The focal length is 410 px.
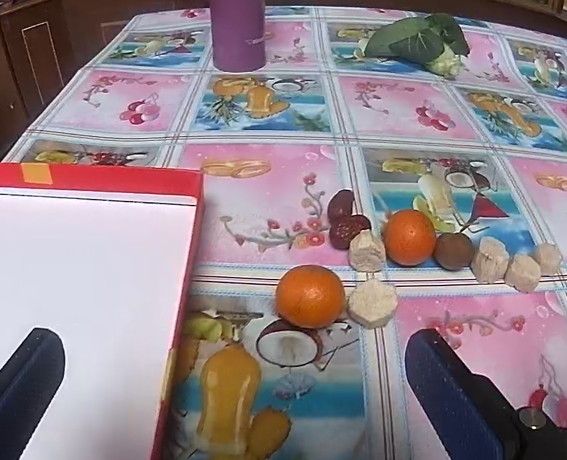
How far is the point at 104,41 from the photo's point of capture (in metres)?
1.245

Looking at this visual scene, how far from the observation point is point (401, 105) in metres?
0.397

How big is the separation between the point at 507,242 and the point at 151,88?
37.6cm

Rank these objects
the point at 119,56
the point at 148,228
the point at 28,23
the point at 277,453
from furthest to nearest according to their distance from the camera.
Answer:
the point at 28,23 > the point at 119,56 > the point at 148,228 > the point at 277,453

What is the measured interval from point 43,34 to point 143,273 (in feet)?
4.592

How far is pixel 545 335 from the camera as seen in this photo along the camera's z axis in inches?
8.19

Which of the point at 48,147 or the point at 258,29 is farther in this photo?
the point at 258,29

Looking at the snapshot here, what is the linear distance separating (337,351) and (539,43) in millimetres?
629

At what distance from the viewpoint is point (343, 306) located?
203 millimetres

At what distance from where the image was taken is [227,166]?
0.312 metres

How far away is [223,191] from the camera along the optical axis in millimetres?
292

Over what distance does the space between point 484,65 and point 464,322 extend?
1.460 feet

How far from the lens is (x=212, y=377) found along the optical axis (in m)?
0.190

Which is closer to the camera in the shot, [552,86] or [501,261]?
[501,261]

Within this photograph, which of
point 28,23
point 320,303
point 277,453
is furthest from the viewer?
point 28,23

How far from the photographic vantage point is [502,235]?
0.878ft

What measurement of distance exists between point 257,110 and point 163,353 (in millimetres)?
258

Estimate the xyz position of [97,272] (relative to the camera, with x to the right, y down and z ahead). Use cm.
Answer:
(-10.9, 2.6, 22.2)

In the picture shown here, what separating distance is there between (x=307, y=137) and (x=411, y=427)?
0.808ft

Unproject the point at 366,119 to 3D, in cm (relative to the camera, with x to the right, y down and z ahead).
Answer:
(8.0, -10.3, 37.1)

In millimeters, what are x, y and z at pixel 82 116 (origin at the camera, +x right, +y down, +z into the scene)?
(-197, -112, 357)

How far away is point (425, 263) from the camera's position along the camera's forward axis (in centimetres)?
24.9

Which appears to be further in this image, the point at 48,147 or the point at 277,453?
the point at 48,147
